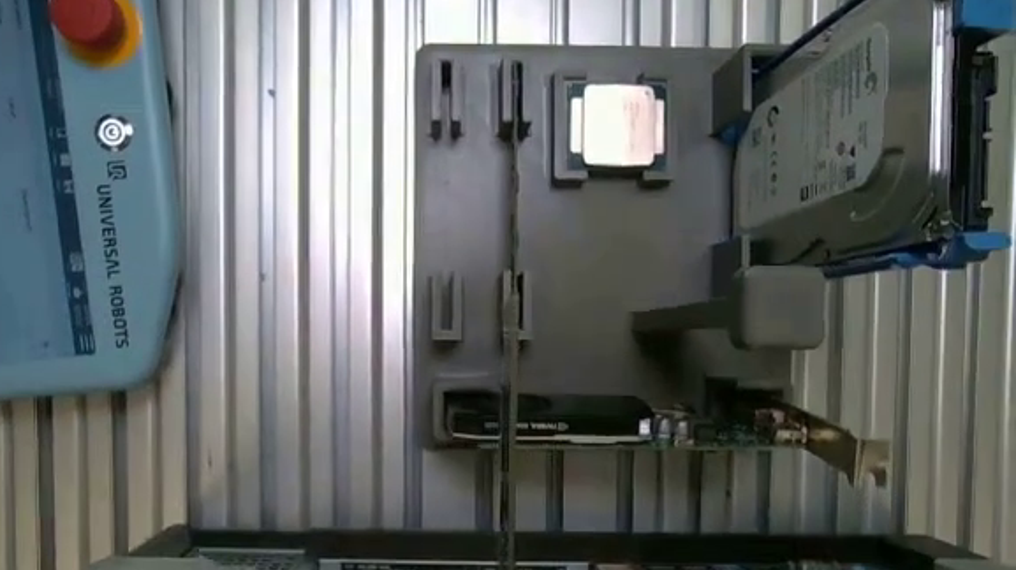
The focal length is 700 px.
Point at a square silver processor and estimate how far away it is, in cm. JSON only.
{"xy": [615, 116], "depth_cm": 35.9}
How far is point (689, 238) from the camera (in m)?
0.38
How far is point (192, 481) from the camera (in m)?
0.38
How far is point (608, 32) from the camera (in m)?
0.38
